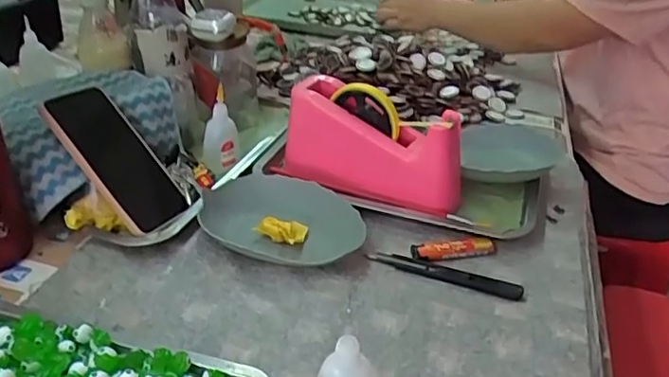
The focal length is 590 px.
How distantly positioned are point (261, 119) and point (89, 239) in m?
0.295

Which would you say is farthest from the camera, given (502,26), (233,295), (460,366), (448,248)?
(502,26)

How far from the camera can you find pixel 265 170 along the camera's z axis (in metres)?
0.643

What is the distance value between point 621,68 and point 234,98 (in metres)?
0.569

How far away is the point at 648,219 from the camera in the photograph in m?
1.025

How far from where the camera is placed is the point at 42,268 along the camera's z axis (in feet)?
1.720

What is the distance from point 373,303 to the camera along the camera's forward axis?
502 millimetres

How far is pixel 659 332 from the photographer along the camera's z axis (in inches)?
33.64

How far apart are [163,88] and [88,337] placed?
0.945 feet

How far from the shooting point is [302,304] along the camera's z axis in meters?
0.500

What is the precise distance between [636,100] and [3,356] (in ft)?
2.954

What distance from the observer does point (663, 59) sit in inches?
33.67

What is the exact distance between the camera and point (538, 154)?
666 millimetres

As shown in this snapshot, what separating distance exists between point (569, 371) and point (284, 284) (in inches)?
9.47

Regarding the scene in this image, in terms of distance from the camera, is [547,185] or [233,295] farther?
[547,185]

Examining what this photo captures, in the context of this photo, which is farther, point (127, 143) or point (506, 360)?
point (127, 143)

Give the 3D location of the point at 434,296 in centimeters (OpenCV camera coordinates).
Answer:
(8.7, 9.4, 51.3)

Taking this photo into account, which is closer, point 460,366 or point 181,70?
point 460,366

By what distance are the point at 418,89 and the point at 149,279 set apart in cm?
43.5

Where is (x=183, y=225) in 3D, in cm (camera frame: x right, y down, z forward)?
(-14.3, 3.5, 55.3)

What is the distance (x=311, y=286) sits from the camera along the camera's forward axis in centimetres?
51.7

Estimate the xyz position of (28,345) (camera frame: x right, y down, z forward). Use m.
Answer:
(-0.209, 0.107, 0.401)

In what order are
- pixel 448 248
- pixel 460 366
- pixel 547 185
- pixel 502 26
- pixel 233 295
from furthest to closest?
pixel 502 26 > pixel 547 185 > pixel 448 248 > pixel 233 295 > pixel 460 366
